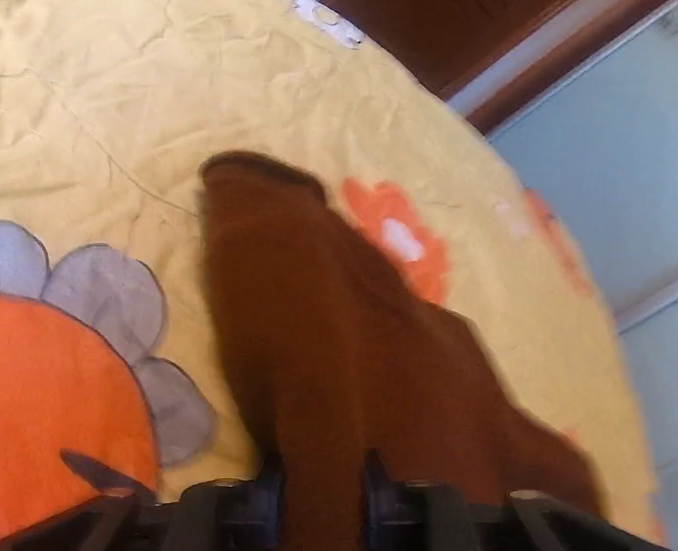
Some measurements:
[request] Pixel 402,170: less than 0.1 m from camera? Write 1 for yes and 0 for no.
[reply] 0
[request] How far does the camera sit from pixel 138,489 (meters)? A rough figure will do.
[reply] 0.12 m.
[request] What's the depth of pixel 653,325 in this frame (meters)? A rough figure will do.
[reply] 0.81 m.
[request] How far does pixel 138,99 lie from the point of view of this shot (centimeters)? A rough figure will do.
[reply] 21 cm.
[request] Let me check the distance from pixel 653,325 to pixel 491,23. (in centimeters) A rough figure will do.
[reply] 200 cm.
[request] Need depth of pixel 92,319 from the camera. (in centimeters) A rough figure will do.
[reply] 14 cm.
